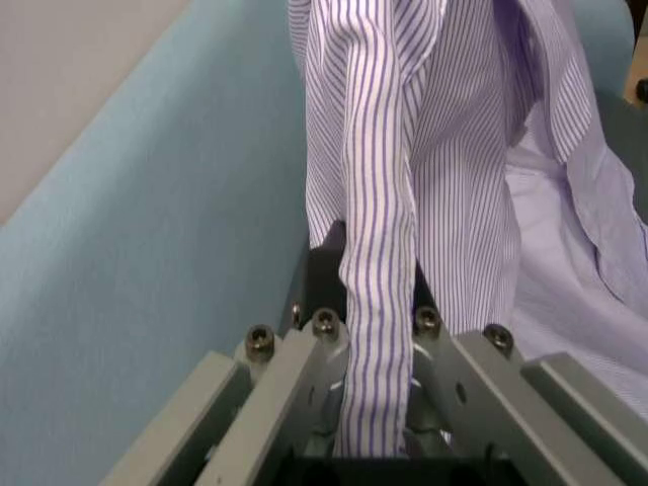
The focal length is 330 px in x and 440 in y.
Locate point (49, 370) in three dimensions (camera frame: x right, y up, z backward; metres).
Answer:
(-0.310, -0.107, -0.369)

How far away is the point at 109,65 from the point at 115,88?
2.3cm

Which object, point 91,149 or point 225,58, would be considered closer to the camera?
point 91,149

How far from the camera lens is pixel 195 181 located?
0.53m

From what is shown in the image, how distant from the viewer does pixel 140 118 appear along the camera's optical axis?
1.540ft

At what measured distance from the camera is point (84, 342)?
399 mm

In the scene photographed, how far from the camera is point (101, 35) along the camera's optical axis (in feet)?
1.45

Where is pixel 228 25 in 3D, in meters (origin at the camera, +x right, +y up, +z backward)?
(-0.170, 0.297, -0.591)

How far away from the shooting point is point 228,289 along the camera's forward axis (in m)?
0.58

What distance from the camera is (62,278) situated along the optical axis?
0.38 m

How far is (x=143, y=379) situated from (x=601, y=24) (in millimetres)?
834

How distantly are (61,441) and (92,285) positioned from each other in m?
0.14

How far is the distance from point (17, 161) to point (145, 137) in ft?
0.48

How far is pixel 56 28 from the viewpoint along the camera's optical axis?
0.40 m

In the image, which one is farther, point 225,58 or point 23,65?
point 225,58

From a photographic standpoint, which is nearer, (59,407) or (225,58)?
(59,407)

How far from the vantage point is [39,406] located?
36.1 centimetres

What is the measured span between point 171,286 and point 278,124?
0.33 meters

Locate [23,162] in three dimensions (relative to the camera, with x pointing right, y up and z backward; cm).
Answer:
(-33.5, 6.9, -36.5)

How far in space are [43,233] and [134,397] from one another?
19.3 cm

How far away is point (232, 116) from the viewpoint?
0.59 metres
